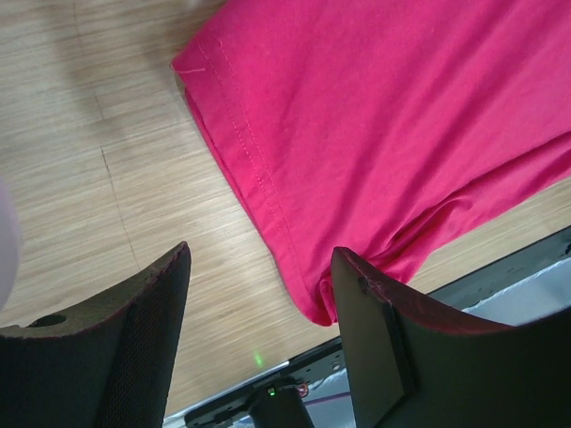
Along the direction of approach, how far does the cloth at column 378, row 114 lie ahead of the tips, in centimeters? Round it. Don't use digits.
Ten centimetres
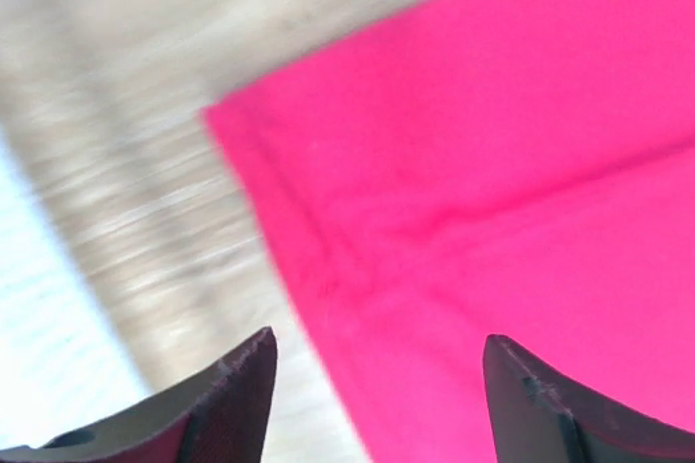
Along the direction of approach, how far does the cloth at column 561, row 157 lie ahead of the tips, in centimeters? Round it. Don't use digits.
Twelve centimetres
